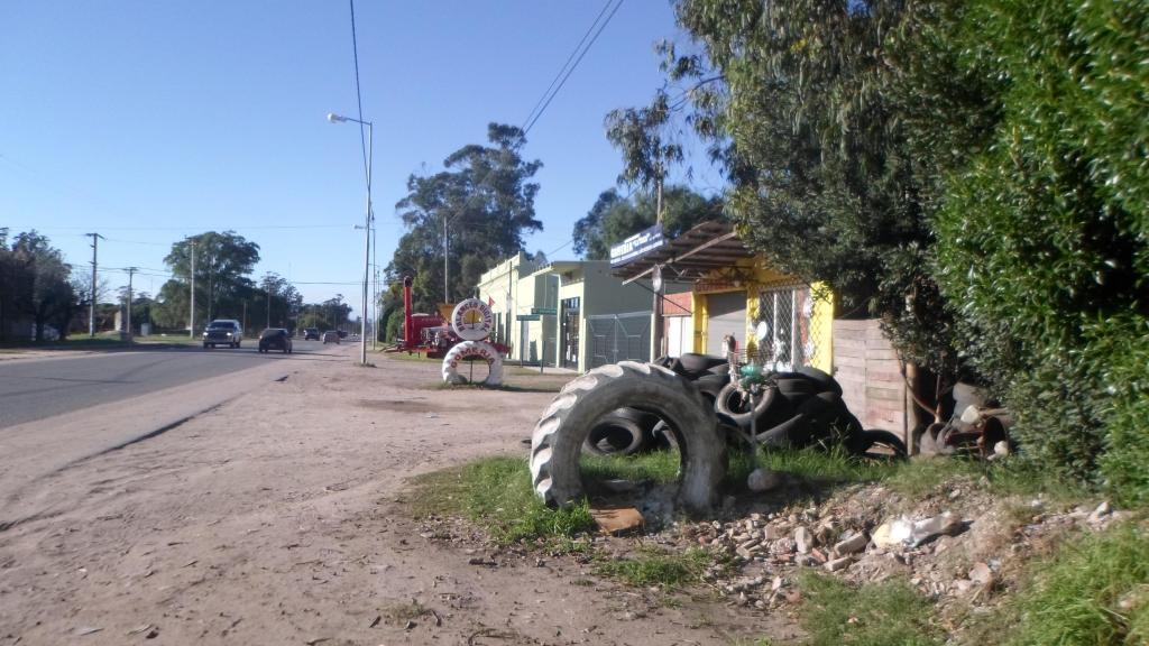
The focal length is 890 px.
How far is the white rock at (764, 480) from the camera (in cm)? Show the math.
Endpoints: (747, 480), (782, 480)
Actual span ≈ 27.8 cm
Span in pixels = 782 - 747 = 35 px
Depth = focal length * actual span / span in pixels = 890 * 27.8 / 35 = 706.9 cm
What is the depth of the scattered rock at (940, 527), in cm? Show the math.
Endpoints: (908, 543), (964, 523)
Actual span ≈ 36.6 cm
Span in pixels = sqrt((964 - 908)^2 + (543 - 523)^2) = 59 px
Depth = focal length * actual span / span in pixels = 890 * 36.6 / 59 = 552.1 cm
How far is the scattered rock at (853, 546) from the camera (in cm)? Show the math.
Endpoints: (833, 548), (868, 539)
Actual span ≈ 23.6 cm
Span in pixels = sqrt((868 - 833)^2 + (548 - 539)^2) = 36 px
Depth = focal length * actual span / span in pixels = 890 * 23.6 / 36 = 583.4 cm
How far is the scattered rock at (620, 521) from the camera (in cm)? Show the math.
Endpoints: (593, 520), (644, 518)
Actual span ≈ 36.6 cm
Span in pixels = sqrt((644 - 593)^2 + (520 - 518)^2) = 51 px
Depth = focal length * actual span / span in pixels = 890 * 36.6 / 51 = 638.7 cm
